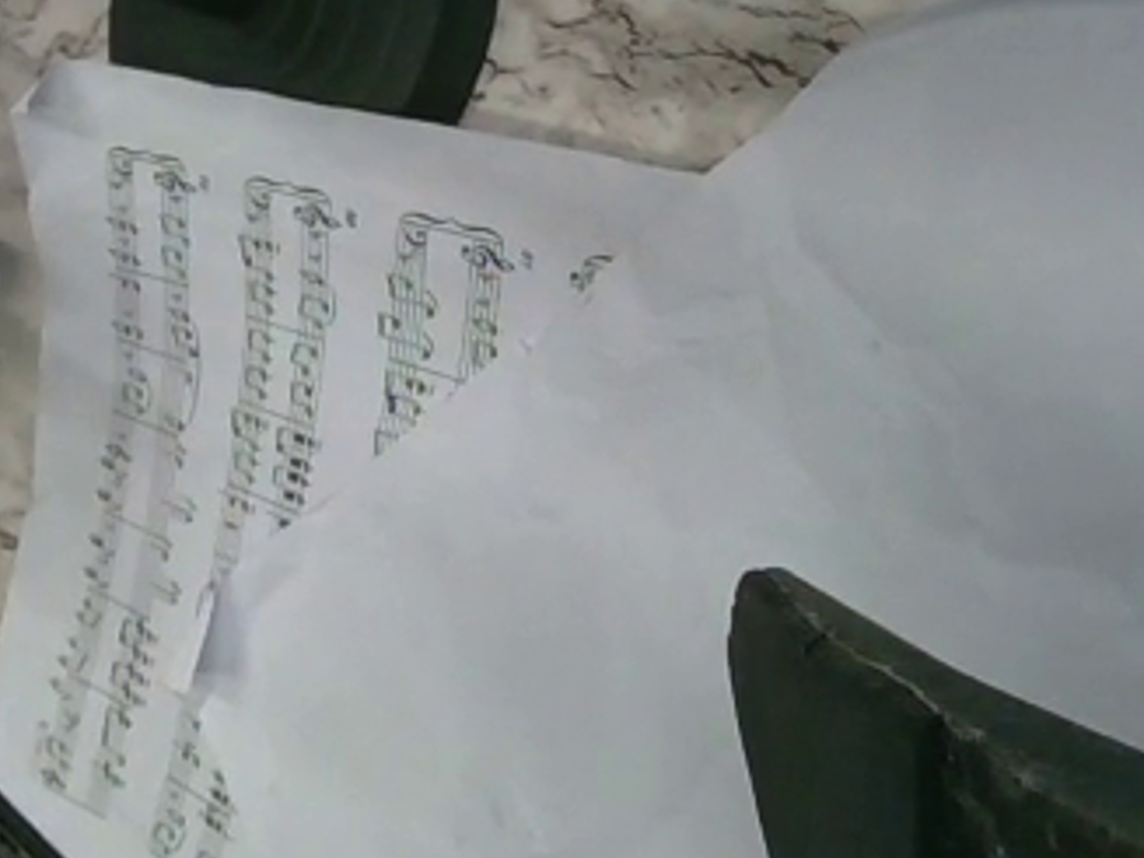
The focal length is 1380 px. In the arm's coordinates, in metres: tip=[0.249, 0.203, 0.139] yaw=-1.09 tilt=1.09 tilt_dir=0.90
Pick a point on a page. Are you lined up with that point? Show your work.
Page: at (285, 278)
Where the gripper would land, going straight down: (789, 562)
Gap right in the image ≈ -0.111 m
Gap up in the image ≈ 0.065 m
Image right, in the arm's axes = (cos(yaw), sin(yaw)) = (cos(-1.09), sin(-1.09)) = (0.462, -0.887)
Image up, in the arm's axes = (-sin(yaw), cos(yaw)) = (0.887, 0.462)
Move = gap right · image right + gap up · image up = -0.111 · (0.462, -0.887) + 0.065 · (0.887, 0.462) = (0.006, 0.128) m
Target = tip + move = (0.249, 0.203) + (0.006, 0.128) = (0.255, 0.331) m
Length of the move = √(0.006² + 0.128²) = 0.128 m
Lined up (within 0.02 m)? 0.128 ≥ 0.02, so no
